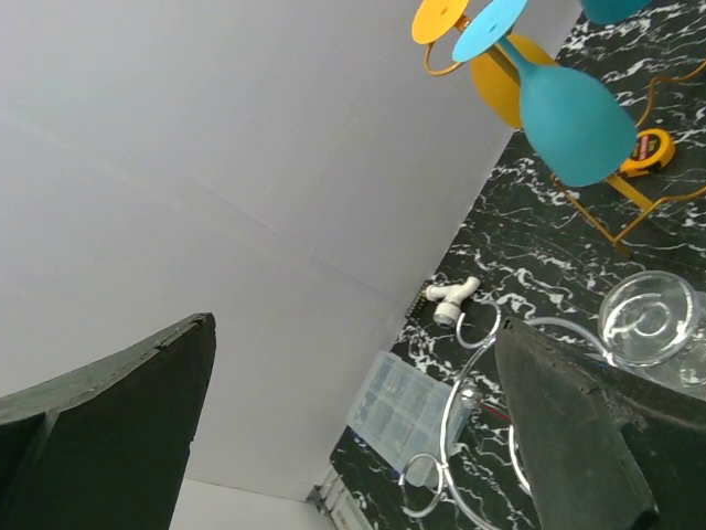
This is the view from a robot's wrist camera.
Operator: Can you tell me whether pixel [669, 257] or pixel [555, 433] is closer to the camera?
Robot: Pixel [555, 433].
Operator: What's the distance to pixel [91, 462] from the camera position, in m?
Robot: 0.082 metres.
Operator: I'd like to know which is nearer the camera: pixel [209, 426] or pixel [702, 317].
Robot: Pixel [702, 317].
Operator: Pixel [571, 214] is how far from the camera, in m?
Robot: 0.661 metres.
